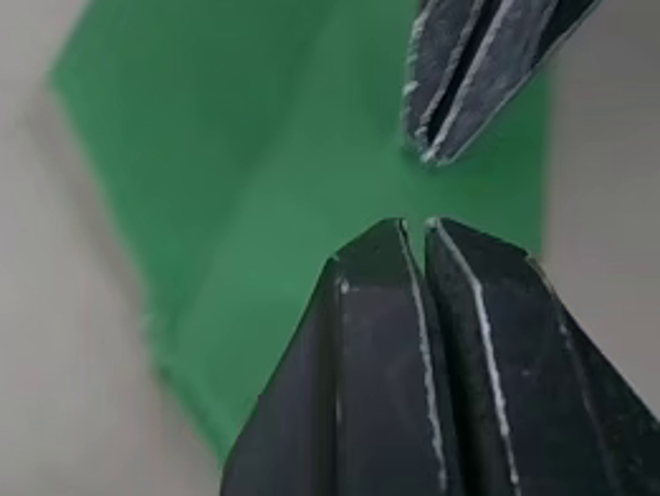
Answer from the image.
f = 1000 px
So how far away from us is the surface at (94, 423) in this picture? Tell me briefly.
That's 5.0 in.
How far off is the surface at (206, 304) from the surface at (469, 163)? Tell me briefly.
That's roughly 1.8 in.
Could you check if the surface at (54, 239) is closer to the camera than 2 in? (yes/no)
no
